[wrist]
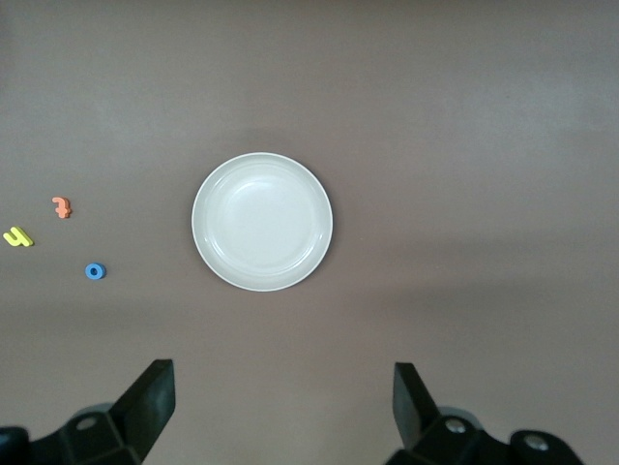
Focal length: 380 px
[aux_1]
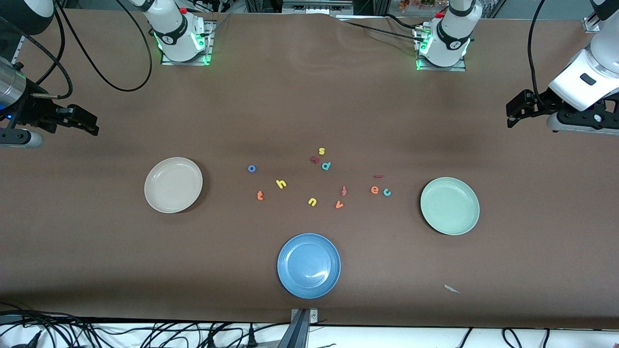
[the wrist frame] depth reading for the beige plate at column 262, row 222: 55.0 cm
